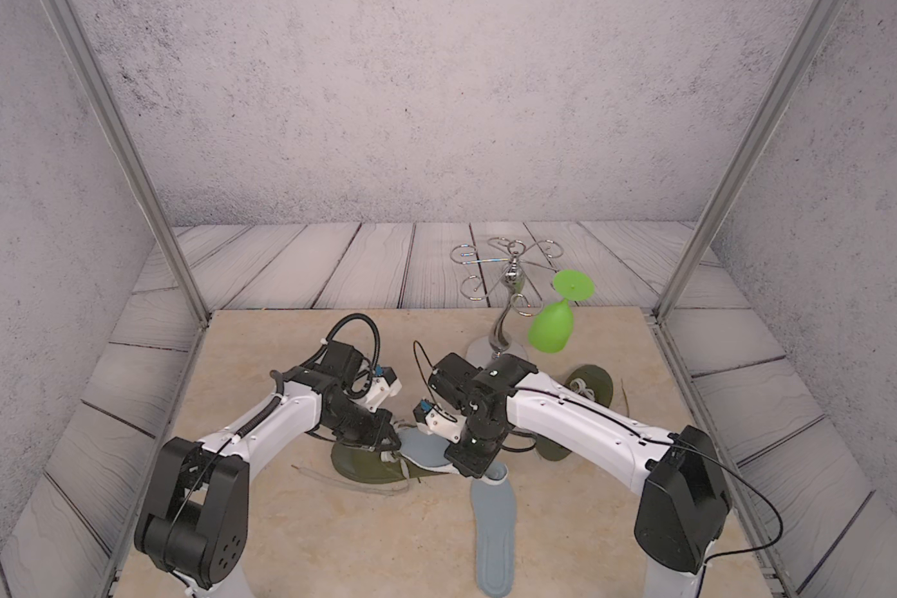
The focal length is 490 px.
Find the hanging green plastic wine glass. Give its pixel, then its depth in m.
(549, 327), 0.968 m
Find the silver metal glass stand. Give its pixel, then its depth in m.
(516, 259), 0.901 m
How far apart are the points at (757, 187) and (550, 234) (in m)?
0.391
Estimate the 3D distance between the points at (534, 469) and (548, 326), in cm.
28.3
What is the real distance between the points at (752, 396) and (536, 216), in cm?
56.3
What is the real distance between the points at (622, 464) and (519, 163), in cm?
68.2
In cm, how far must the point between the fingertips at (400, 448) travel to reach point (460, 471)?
11.8
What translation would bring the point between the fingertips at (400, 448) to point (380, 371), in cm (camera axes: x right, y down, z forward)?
-3.5, -13.8, -2.1
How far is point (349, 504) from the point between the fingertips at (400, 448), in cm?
15.5
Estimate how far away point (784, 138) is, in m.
0.870
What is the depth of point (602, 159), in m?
0.973
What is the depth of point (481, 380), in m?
0.614
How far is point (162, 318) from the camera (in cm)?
108.4
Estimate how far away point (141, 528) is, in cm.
48.2
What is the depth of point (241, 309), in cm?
126.8
